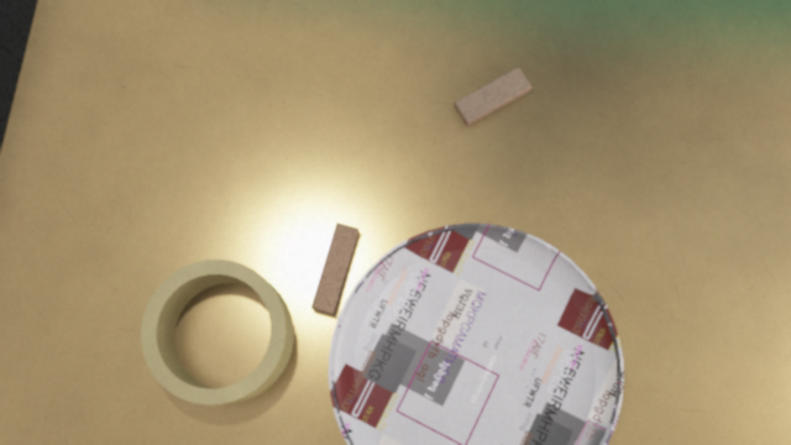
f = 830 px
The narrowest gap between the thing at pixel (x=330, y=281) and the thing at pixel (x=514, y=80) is 11.4 centimetres.
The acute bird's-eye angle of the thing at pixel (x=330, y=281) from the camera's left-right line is 74 deg.
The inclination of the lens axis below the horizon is 79 deg.
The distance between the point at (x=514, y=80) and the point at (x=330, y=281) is 20.5 centimetres.
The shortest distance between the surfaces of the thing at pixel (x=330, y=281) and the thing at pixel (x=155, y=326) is 1.6 centimetres.
